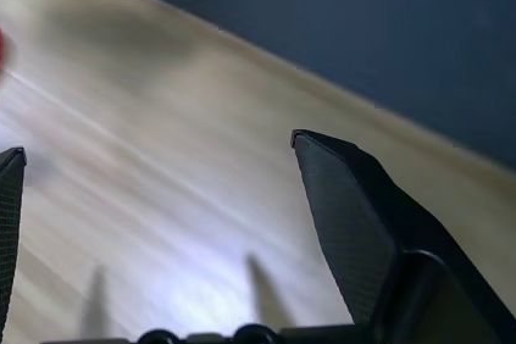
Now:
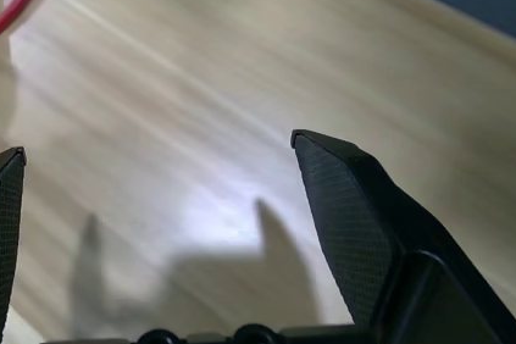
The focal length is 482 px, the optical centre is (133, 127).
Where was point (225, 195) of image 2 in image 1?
[155, 242]
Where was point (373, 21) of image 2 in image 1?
[273, 95]
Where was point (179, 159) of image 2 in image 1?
[117, 213]
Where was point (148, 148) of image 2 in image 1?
[91, 204]
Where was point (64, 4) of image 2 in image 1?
[20, 84]
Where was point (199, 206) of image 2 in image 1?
[134, 253]
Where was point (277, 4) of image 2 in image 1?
[196, 82]
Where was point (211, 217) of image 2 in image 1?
[144, 262]
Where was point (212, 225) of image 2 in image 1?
[145, 268]
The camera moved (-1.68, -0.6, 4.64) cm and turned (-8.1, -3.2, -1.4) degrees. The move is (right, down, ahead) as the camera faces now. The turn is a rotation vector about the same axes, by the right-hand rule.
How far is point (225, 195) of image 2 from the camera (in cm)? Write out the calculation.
In image 1: (155, 242)
Lens distortion: small
With the camera's turn undone = (155, 242) rotated by (8.1, 3.2, 1.4) degrees = (179, 173)
Shift in x = 179 - 225 = -46 px
Pixels from centre = 179 - 133 = 46 px
Depth = (focal length × move right - pixels from centre × move ahead) / shift = (482 × (-1.68) - 46 × 4.64) / (-46) = (-809.76 - 213.44) / (-46) = -1023.2 / (-46) = 22.2 cm
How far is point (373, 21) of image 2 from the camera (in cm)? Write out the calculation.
In image 1: (273, 95)
Lens distortion: small
With the camera's turn undone = (273, 95) rotated by (8.1, 3.2, 1.4) degrees = (307, 28)
Shift in x = 307 - 373 = -66 px
Pixels from centre = 307 - 133 = 174 px
Depth = (focal length × move right - pixels from centre × move ahead) / shift = (482 × (-1.68) - 174 × 4.64) / (-66) = (-809.76 - 807.36) / (-66) = -1617.12 / (-66) = 24.5 cm
